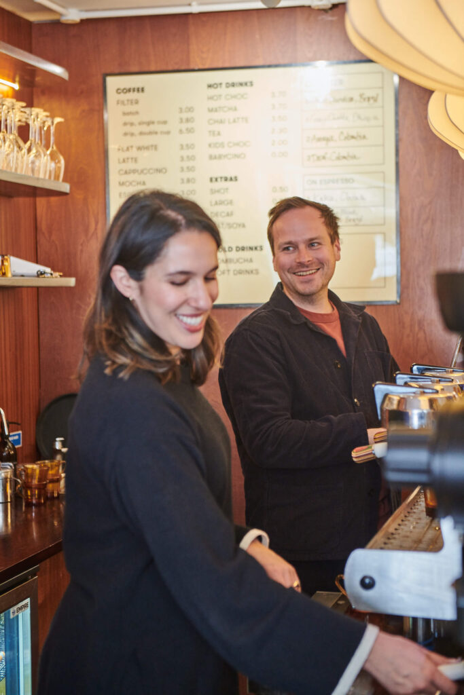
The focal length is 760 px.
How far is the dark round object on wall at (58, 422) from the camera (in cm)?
333.0
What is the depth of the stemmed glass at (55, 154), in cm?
301.4
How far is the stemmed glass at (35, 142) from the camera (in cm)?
291.6
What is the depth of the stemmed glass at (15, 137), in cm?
281.1
